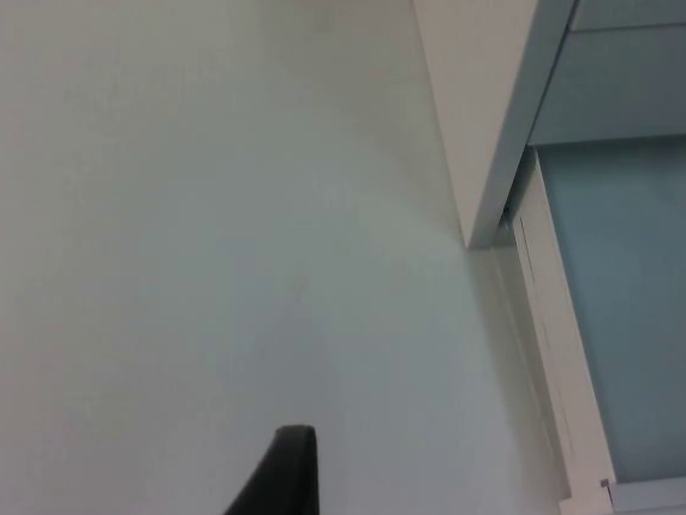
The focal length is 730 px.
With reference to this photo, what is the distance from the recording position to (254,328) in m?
0.430

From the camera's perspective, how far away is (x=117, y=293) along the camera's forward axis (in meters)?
0.442

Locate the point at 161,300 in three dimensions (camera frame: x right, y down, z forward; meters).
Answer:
(-0.108, 0.026, 0.439)

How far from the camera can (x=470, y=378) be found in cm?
41.5

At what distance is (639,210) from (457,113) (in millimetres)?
122

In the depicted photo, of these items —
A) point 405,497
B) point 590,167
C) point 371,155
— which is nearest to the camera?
point 405,497

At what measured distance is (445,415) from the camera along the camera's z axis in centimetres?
40.4

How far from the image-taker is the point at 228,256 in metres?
0.456

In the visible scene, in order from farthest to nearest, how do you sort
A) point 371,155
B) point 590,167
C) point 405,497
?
point 371,155 → point 590,167 → point 405,497

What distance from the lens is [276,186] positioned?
48.3 centimetres

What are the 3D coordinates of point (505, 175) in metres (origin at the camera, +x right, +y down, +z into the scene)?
(0.086, -0.043, 0.393)

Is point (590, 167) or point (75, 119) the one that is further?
point (75, 119)

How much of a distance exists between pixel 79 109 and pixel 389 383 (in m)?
0.291

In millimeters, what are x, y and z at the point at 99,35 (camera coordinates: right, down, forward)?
(-181, -165, 553)

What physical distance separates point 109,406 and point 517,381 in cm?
22.7

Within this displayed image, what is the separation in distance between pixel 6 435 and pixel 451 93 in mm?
324

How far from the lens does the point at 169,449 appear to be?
394 millimetres

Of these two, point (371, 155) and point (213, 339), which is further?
point (371, 155)

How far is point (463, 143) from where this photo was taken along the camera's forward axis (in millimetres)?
440

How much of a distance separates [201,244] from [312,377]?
0.114 m

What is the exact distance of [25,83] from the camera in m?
0.528

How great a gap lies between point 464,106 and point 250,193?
0.482ft
